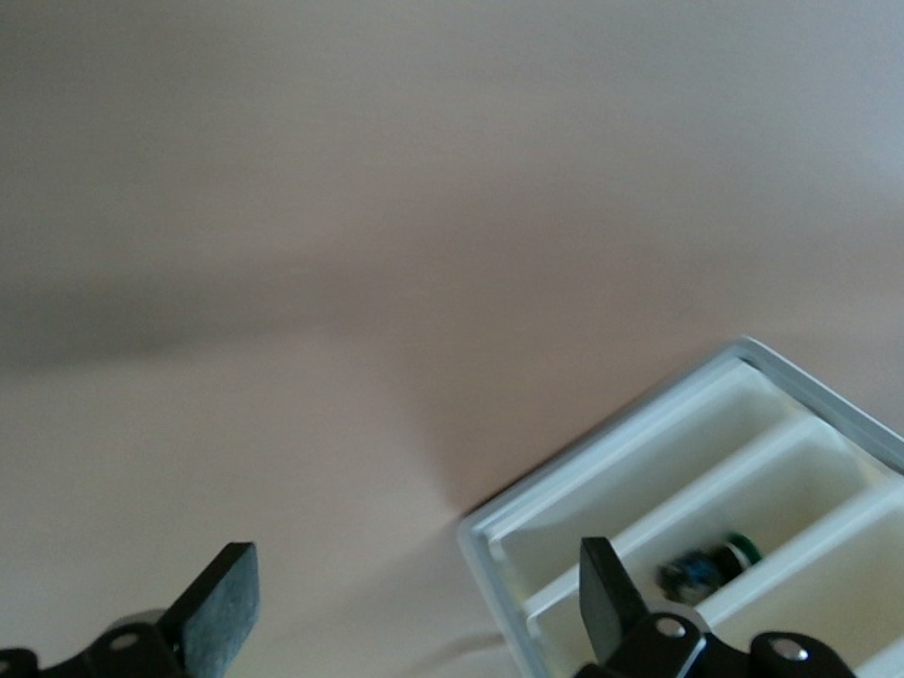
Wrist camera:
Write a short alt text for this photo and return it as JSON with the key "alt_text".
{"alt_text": "A robot gripper above a pale surface, beside a white divided tray with a small dark object in one compartment"}
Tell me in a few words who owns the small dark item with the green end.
Can't tell from the photo
Ignoring left-right and up-down, how far ahead of the fingers along the gripper's axis is the point at pixel x=706, y=564?
26.1 cm
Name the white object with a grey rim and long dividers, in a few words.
A compartment tray
